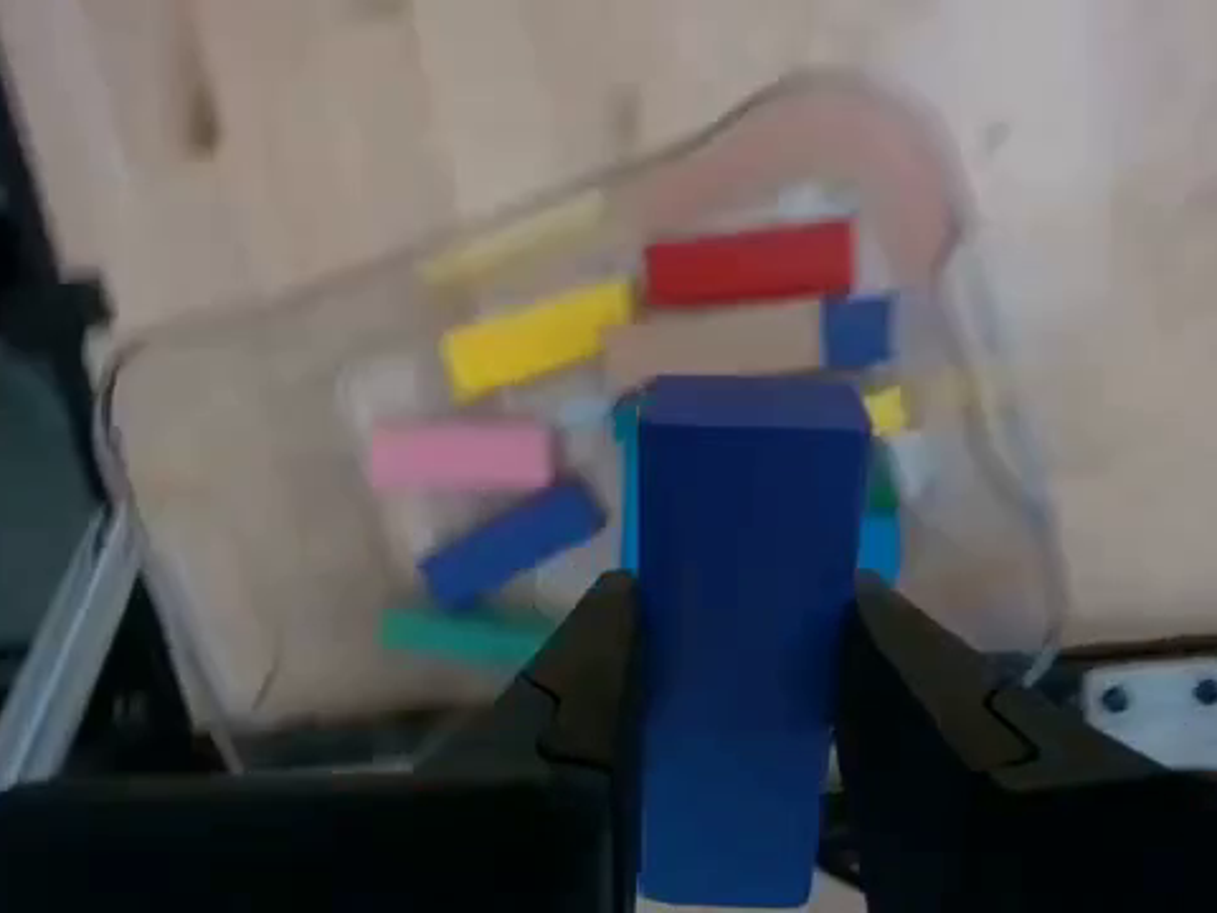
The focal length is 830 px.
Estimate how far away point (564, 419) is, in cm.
33.2
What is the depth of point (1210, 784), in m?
0.039
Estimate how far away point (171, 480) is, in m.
0.369
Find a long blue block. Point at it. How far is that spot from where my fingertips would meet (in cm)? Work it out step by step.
Where the fingertips would meet: pixel (737, 602), depth ≈ 10.9 cm
Long blue block: pixel (559, 518), depth ≈ 32.4 cm
Ahead = object depth - fingertip depth = 32.4 - 10.9 = 21.5 cm
Right of the fingertips ≈ -4.9 cm
Down from the fingertips ≈ 0.4 cm
Distance = √(ahead² + right² + down²) = √(21.5² + (-4.9)² + 0.4²) = 22.1 cm
